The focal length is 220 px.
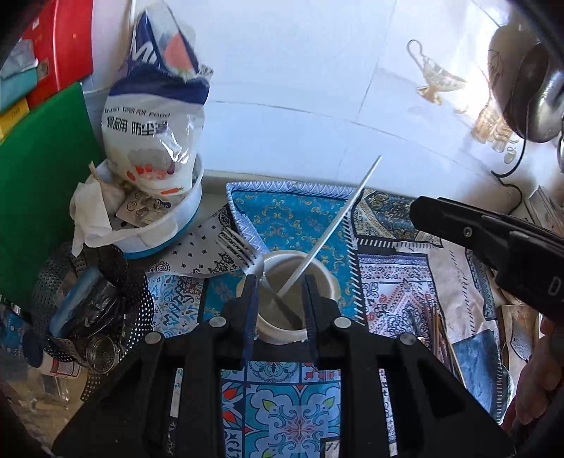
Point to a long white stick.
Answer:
[338, 218]

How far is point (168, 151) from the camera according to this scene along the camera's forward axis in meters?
0.20

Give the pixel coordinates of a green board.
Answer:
(42, 197)

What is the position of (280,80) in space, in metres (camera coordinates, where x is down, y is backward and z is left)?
(-0.189, -0.233, 0.002)

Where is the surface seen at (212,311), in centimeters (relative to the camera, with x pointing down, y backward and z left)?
(11.0, -25.4, 9.1)

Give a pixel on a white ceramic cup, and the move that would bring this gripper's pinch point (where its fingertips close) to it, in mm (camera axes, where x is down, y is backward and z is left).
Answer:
[278,334], offset (58, -40, 3)

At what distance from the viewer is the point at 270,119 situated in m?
0.28

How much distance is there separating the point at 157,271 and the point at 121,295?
57mm

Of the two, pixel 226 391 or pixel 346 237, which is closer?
pixel 226 391

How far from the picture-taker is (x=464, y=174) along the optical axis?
31.5 cm

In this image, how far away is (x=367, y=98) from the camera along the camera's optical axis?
0.24 meters

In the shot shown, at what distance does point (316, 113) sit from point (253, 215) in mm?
193

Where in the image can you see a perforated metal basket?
[88, 299]

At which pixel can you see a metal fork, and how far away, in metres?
(236, 246), 0.311 metres

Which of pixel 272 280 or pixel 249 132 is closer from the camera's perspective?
pixel 272 280

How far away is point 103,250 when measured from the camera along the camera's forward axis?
19.7cm

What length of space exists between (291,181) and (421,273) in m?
0.29

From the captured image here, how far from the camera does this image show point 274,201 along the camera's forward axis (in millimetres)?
381

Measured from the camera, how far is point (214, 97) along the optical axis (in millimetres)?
249

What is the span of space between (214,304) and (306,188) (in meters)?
0.22

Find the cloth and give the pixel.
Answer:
[300,415]

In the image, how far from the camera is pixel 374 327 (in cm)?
26.9

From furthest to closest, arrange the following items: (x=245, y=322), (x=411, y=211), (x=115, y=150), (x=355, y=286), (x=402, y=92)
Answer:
(x=355, y=286) → (x=402, y=92) → (x=115, y=150) → (x=411, y=211) → (x=245, y=322)
